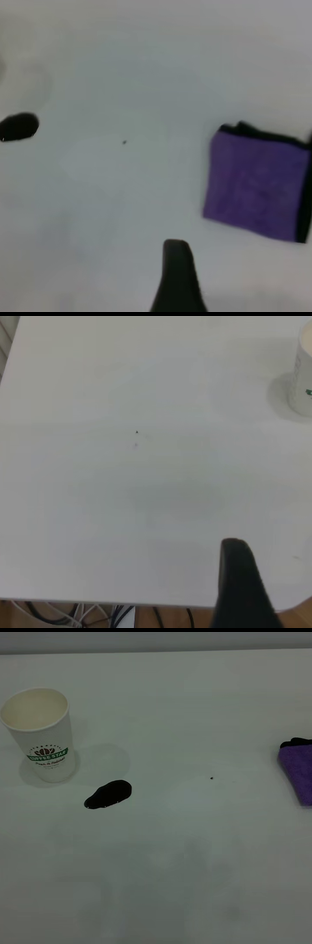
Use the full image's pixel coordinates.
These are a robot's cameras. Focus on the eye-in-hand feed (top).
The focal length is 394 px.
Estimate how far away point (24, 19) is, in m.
0.59
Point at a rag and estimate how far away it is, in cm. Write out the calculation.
Pixel: (257, 191)
Endpoints: (255, 232), (269, 132)
Apparent size = sqrt((269 - 255)^2 + (232 - 132)^2) = 101 px
Physical size ≈ 11.8 cm
Depth = focal length * physical size / apparent size = 394 * 11.8 / 101 = 46.0 cm
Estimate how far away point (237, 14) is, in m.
0.54
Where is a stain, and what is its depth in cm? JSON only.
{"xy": [12, 127], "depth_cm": 53.0}
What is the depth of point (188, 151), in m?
0.48
